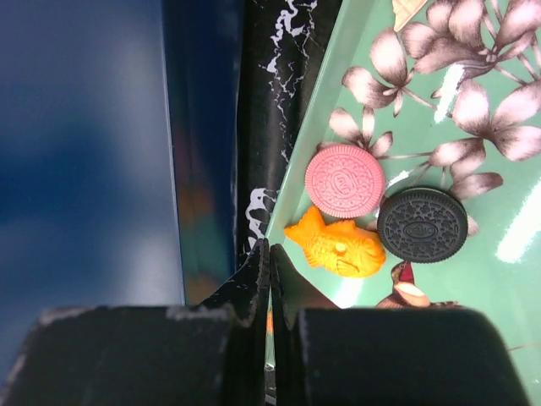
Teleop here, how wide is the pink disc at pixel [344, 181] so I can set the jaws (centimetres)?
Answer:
Something like 4.4 cm.
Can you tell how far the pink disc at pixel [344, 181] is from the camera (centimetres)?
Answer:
Its depth is about 18.9 cm.
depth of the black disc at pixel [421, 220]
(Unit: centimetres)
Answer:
Around 17.6 cm.
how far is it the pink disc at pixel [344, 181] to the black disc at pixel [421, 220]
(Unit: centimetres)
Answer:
I get 4.6 cm.
